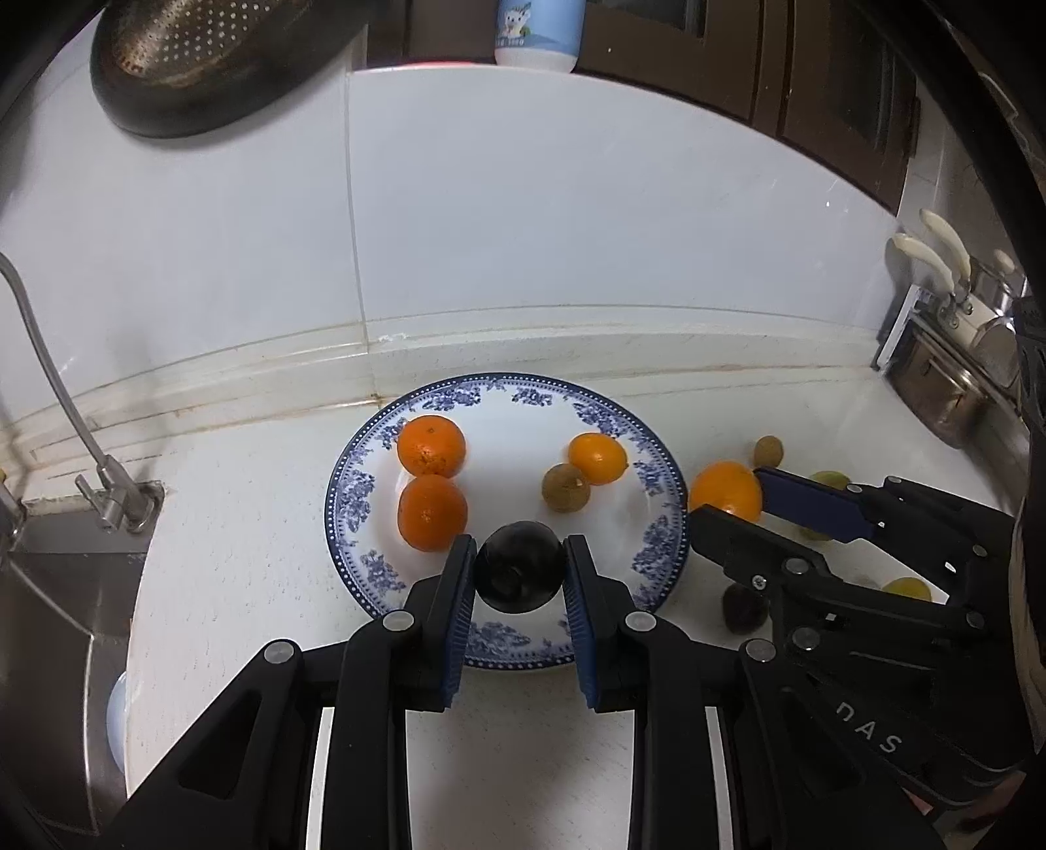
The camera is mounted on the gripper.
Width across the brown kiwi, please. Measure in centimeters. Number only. 2.5
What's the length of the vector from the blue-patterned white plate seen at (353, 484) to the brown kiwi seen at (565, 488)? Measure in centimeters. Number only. 12.5
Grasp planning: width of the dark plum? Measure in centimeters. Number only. 2.5
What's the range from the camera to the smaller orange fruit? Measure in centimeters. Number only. 23.4
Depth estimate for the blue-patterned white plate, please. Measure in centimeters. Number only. 22.5
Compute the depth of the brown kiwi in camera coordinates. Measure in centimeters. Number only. 21.9
